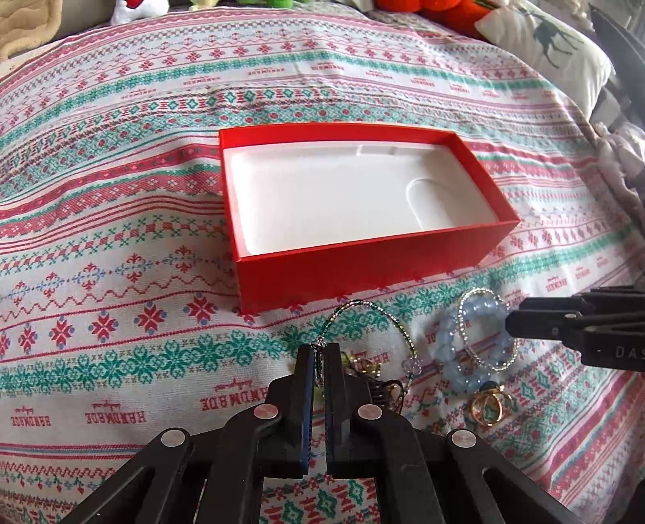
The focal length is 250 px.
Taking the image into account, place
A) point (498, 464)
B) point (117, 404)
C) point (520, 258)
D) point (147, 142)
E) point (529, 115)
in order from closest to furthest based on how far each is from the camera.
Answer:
point (498, 464)
point (117, 404)
point (147, 142)
point (520, 258)
point (529, 115)

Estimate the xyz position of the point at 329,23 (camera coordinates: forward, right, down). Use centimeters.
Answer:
(31.4, 1.0, -35.5)

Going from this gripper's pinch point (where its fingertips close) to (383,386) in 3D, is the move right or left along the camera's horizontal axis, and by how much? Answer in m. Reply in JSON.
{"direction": "right", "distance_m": 0.034}

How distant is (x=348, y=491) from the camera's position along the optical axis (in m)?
0.122

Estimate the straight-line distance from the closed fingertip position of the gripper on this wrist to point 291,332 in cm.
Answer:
3.7

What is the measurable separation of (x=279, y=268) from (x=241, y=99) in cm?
19.5

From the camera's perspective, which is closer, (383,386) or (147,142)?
(383,386)

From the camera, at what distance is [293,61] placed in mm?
282

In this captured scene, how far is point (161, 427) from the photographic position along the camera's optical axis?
0.117 m

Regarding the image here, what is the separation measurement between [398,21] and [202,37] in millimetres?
524

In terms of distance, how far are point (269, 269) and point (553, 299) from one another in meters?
0.202

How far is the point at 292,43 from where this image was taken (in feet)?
0.946

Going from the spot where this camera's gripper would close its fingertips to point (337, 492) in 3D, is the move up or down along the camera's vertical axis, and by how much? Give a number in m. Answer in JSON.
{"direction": "down", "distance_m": 0.079}

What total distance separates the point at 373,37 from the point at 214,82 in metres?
0.251

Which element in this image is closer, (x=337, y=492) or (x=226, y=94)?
(x=337, y=492)

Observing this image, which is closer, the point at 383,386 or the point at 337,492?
the point at 337,492

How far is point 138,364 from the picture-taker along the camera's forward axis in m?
0.122

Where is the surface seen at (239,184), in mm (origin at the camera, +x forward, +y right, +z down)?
(157, -47, -49)

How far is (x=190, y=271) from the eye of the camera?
0.153m

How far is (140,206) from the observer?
163 millimetres

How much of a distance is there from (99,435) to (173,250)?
4.58 inches

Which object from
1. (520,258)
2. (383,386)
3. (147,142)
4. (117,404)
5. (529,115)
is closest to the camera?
(117,404)

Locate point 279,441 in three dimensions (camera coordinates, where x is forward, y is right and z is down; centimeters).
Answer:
(6.9, -1.1, 4.6)

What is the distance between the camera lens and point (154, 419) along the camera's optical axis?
11.7 centimetres

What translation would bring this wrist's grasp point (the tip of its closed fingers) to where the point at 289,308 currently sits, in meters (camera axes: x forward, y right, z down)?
(0.038, -0.019, -0.013)

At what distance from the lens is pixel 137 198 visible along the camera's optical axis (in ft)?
0.541

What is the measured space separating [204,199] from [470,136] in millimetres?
294
